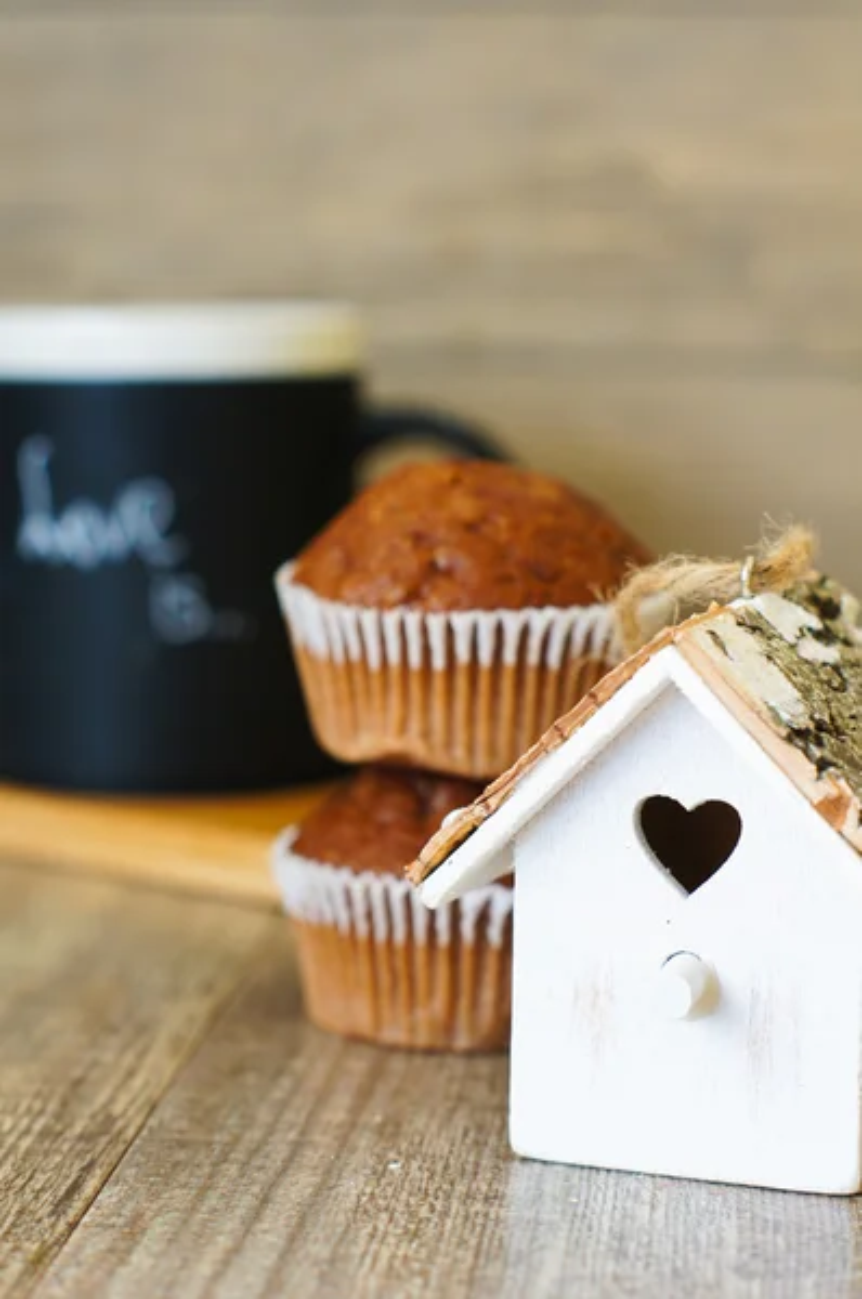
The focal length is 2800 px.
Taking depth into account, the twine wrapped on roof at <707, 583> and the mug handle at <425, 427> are 18 cm apart.
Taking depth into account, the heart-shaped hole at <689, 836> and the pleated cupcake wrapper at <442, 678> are 5 cm apart.
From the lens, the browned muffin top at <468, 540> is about 50 cm away.
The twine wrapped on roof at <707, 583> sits 47 cm from the camera.
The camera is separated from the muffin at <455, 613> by 49 cm.
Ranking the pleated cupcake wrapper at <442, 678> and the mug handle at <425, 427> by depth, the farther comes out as the mug handle.
